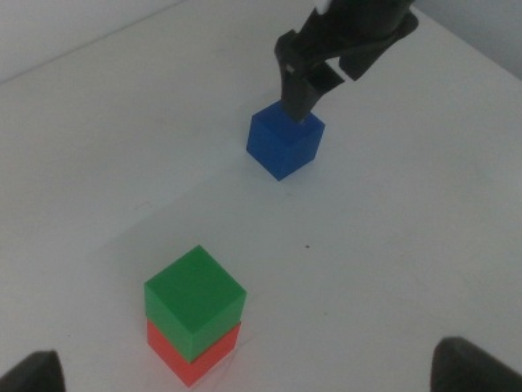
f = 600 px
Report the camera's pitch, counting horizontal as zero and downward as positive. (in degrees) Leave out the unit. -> 50
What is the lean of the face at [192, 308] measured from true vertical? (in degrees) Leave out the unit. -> 82
